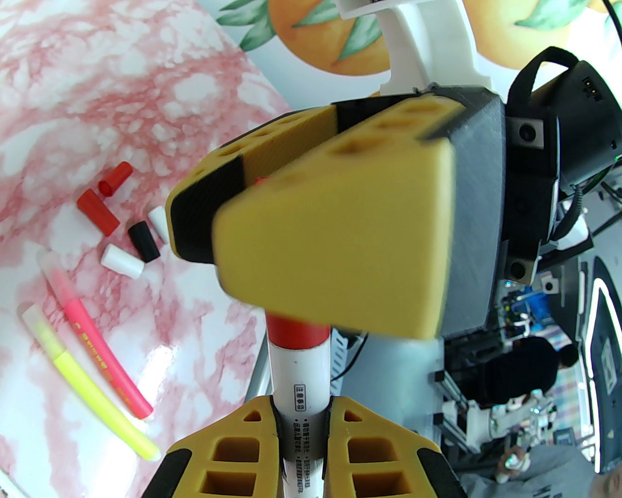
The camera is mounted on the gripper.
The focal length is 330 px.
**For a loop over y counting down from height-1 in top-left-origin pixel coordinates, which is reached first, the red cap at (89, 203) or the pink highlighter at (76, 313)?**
the pink highlighter

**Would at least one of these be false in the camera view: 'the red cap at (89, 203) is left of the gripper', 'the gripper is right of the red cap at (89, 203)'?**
no

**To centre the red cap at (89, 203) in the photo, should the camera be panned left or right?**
left

